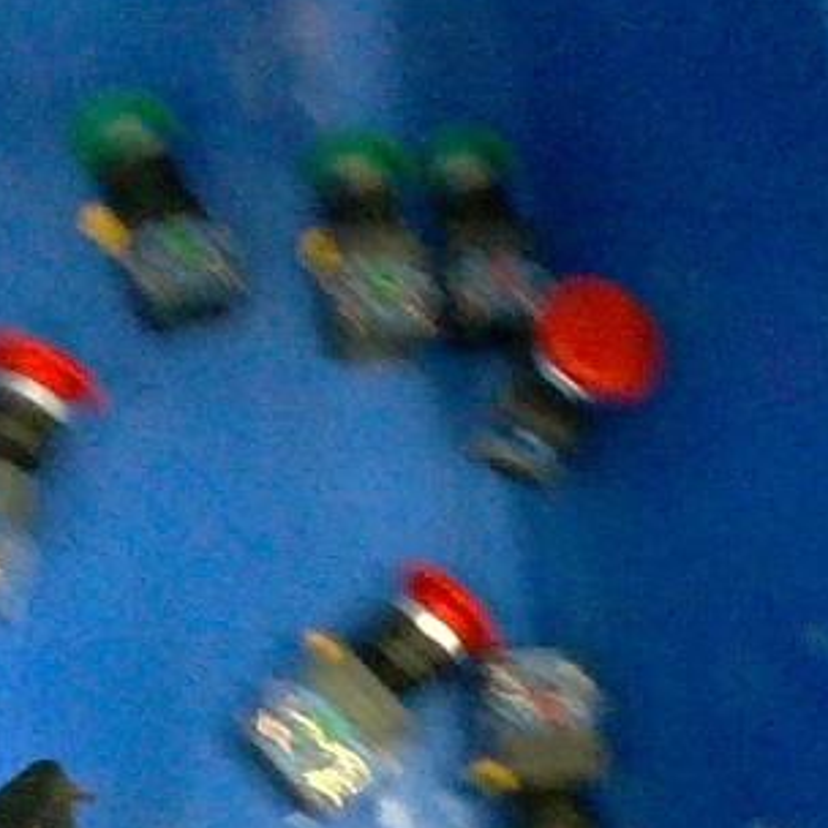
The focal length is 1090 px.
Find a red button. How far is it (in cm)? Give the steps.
Pixel: (600, 336)
Endpoints: (547, 296), (658, 384)
Span in the image = sqrt((658 - 547)^2 + (384 - 296)^2) = 142 px
Real span ≈ 4.2 cm
Distance = focal length * real span / span in the image = 1090 * 4.2 / 142 = 32.2 cm
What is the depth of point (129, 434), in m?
0.358
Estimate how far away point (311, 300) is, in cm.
39.2
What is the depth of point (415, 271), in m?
0.371
